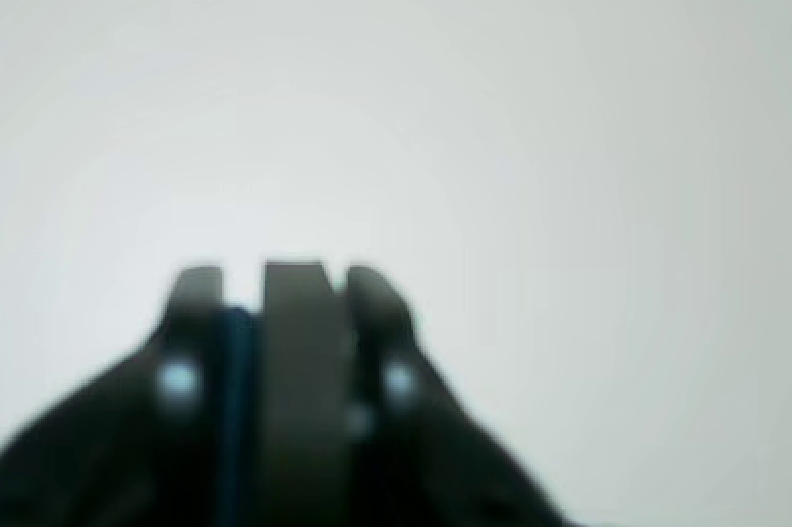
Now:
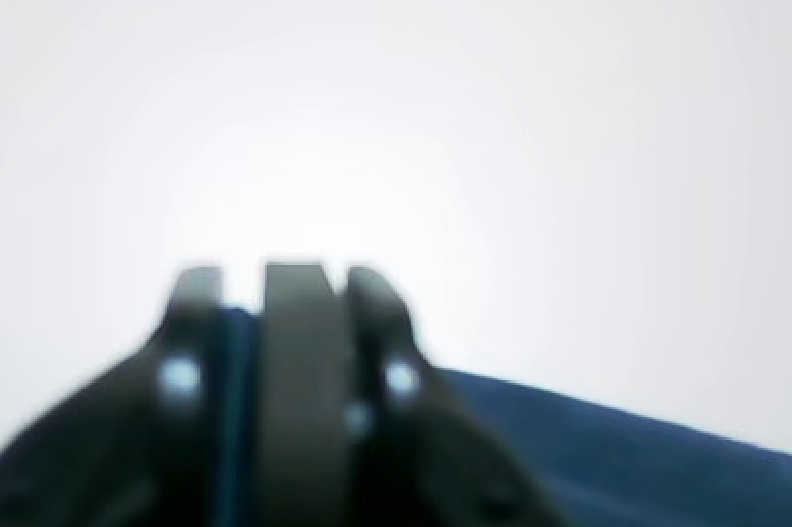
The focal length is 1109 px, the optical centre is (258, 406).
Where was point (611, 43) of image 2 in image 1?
[434, 187]
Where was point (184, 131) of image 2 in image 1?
out of view
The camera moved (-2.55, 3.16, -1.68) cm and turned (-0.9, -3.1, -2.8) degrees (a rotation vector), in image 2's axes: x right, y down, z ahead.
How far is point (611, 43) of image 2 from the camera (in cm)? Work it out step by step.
Same point in image 1: (434, 187)
Lens distortion: small
Without the rotation = (434, 187) rotated by (0.9, 3.1, 2.8) degrees = (508, 177)
Disparity in y = 177 - 43 = 134 px
Pixels from centre = 177 - 406 = -229 px
Depth = (focal length * move down - pixels from centre * move ahead) / disparity = (1109 * 3.16 - (-229) * (-1.68)) / 134 = (3504.44 - 384.72) / 134 = 3119.72 / 134 = 23.3 cm
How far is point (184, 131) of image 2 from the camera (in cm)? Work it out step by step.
Same point in image 1: out of view, so can't triangulate
Depth by eye: about 22.4 cm
